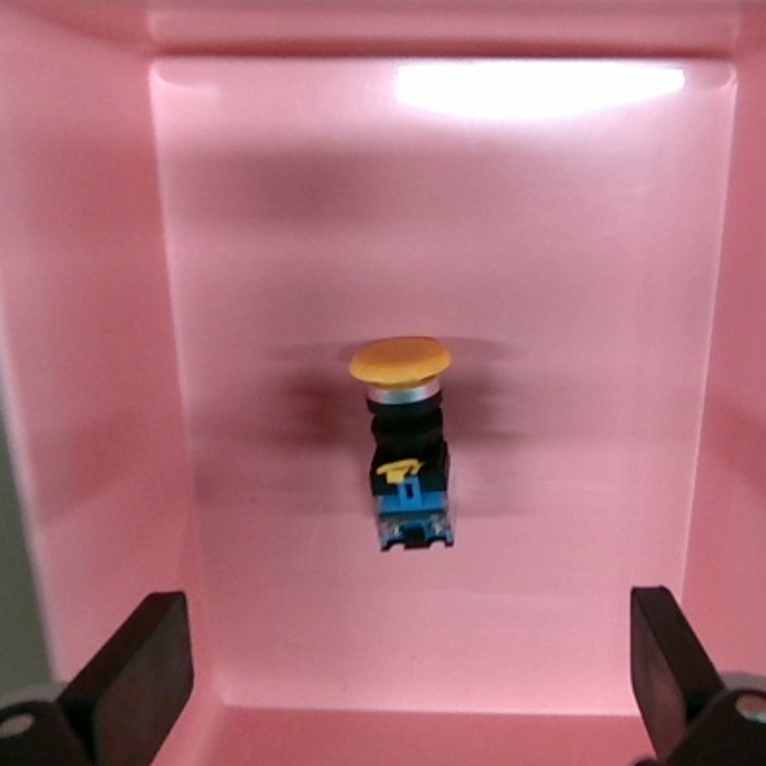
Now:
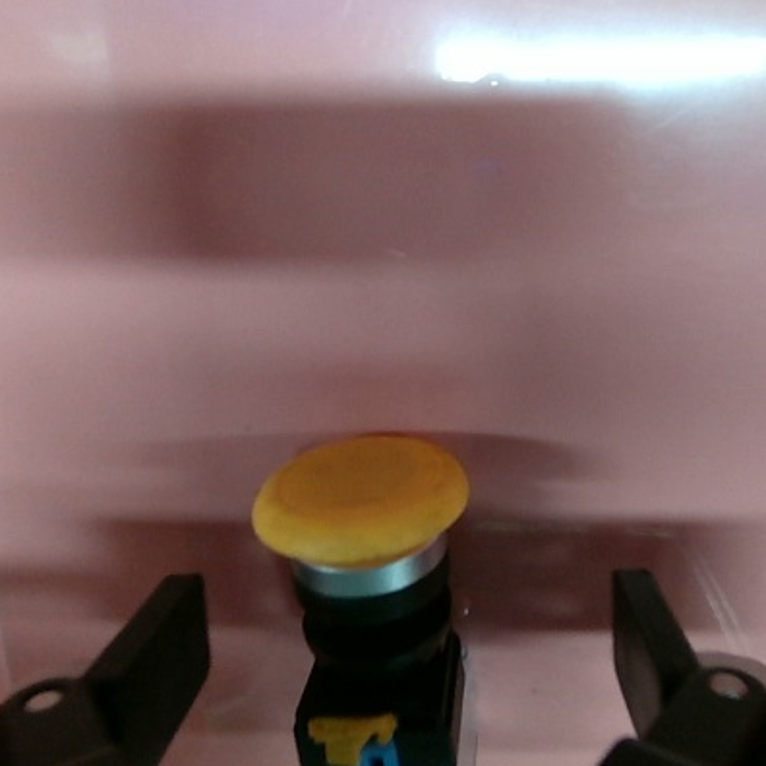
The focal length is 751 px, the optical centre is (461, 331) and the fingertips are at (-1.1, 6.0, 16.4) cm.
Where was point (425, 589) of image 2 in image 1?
[432, 403]
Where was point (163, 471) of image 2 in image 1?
[291, 361]
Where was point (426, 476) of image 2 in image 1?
[432, 350]
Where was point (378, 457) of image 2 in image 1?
[406, 346]
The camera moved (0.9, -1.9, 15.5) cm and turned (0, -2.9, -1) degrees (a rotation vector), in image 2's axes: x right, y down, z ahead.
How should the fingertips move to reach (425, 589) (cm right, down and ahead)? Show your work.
Same point in image 1: (432, 403)
Lens distortion: small
Corrected for the turn = (432, 403) rotated by (0, 2.9, 1) degrees = (469, 403)
Disparity in y = 403 - 589 = -186 px
Pixels from centre = 403 - 331 = 72 px
Depth = (focal length * move down - pixels from centre * move ahead) / disparity = (751 * (-1.9) - 72 * 15.5) / (-186) = (-1426.9 - 1116) / (-186) = -2542.9 / (-186) = 13.7 cm
Right of the camera = (x - centre x) * depth / focal length = (425 - 461) * 13.7 / 751 = -0.7 cm
Down from the camera = (y - centre y) * depth / focal length = (589 - 331) * 13.7 / 751 = 4.7 cm
Offset = (right, down, depth) - fingertips = (-0.7, 4.7, 13.7) - (-1.1, 6.0, 16.4) = (0.4, -1.3, -2.7) cm
Between the fingers? maybe
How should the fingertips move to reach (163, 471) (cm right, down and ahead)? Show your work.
Same point in image 1: (291, 361)
Lens distortion: small
Corrected for the turn = (291, 361) rotated by (0, 2.9, 1) degrees = (330, 358)
Disparity in x = 330 - 163 = 167 px
Pixels from centre = 330 - 461 = -131 px
Depth = (focal length * move right - pixels from centre * move ahead) / disparity = (751 * 0.9 - (-131) * 15.5) / 167 = (675.9 - (-2030.5)) / 167 = 2706.4 / 167 = 16.2 cm
Right of the camera = (x - centre x) * depth / focal length = (163 - 461) * 16.2 / 751 = -6.4 cm
Down from the camera = (y - centre y) * depth / focal length = (471 - 331) * 16.2 / 751 = 3.0 cm
Offset = (right, down, depth) - fingertips = (-6.4, 3.0, 16.2) - (-1.1, 6.0, 16.4) = (-5.3, -3.0, -0.2) cm
Between the fingers? no
